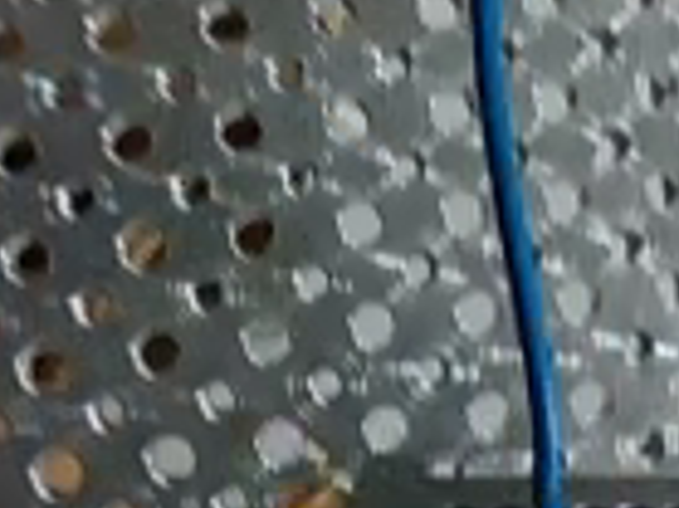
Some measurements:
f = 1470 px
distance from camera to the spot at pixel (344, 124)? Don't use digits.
twenty-eight centimetres
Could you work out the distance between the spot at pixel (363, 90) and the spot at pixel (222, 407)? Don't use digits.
seven centimetres
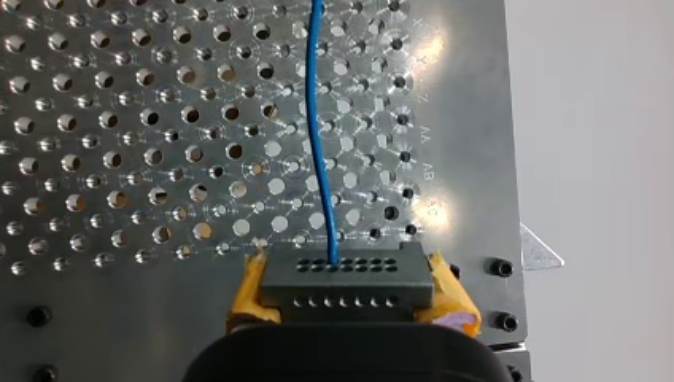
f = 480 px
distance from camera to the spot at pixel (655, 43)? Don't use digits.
thirty centimetres
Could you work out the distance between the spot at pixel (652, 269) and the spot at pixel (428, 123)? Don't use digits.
seventeen centimetres
